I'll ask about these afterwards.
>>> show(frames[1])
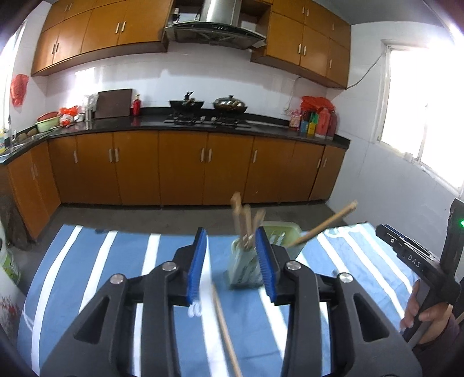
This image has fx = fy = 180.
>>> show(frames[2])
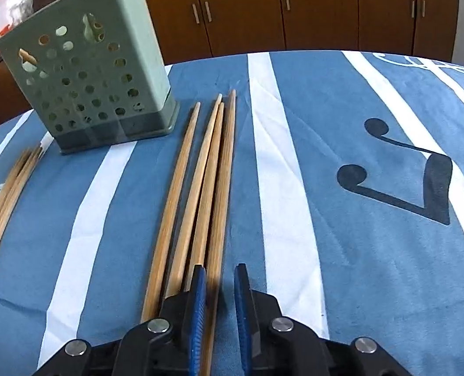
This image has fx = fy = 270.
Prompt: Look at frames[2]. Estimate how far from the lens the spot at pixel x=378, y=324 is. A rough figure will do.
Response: It's roughly 102 mm from the lens.

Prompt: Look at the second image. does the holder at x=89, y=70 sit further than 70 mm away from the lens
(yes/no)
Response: yes

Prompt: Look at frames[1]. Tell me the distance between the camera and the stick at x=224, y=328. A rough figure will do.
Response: About 260 mm.

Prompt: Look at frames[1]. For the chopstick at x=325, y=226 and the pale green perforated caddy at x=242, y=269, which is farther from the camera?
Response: It would be the pale green perforated caddy.

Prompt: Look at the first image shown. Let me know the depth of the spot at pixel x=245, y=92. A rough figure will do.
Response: Around 1722 mm.

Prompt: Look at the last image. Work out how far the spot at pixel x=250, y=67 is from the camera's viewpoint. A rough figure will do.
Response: The spot at pixel x=250, y=67 sits about 303 mm away.

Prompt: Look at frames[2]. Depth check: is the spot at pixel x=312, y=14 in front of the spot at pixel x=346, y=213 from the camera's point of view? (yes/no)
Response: no

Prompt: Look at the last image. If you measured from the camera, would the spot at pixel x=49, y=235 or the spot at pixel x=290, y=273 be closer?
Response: The closer one is the spot at pixel x=290, y=273.

